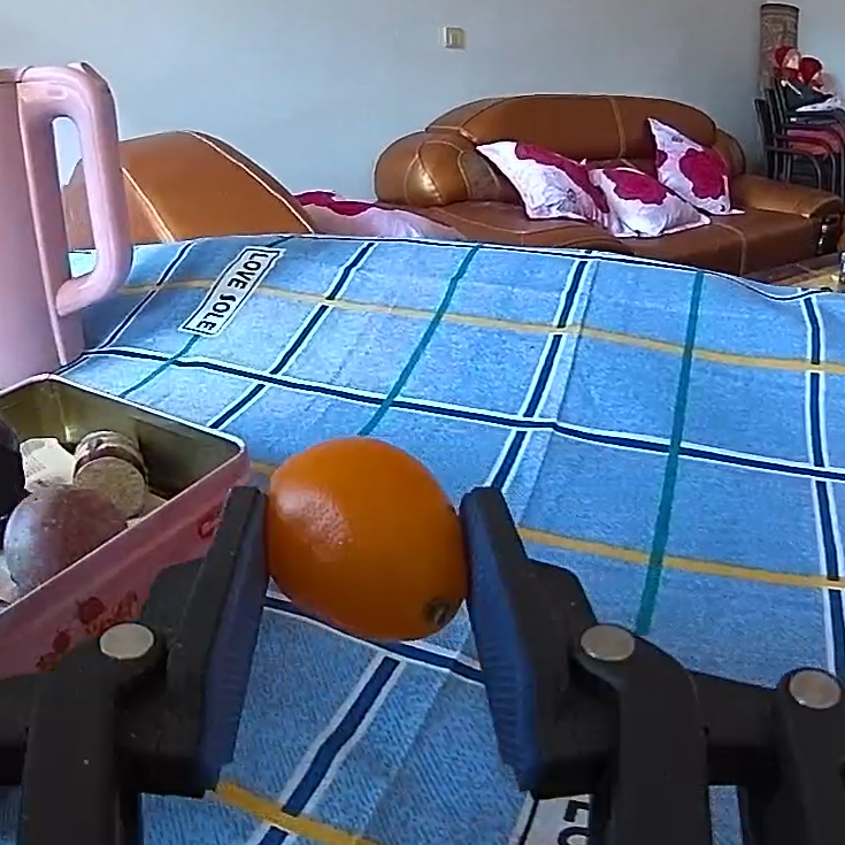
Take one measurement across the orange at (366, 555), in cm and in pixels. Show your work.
Real span ≈ 3.5 cm
Edges: (361, 438), (371, 642)
Span in the image = sqrt((371 - 361)^2 + (642 - 438)^2) = 204 px
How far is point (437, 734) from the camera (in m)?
0.187
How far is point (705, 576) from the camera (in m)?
0.242
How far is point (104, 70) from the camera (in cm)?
216.8
